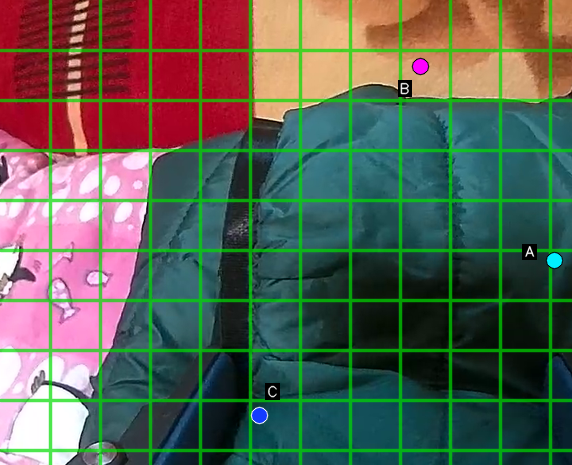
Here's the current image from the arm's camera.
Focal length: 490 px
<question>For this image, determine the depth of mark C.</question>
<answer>About 10.1 cm.</answer>
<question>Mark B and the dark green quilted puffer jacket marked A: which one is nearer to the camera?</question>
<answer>It's the dark green quilted puffer jacket marked A.</answer>
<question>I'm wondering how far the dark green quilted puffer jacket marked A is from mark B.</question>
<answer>I get 14.8 cm.</answer>
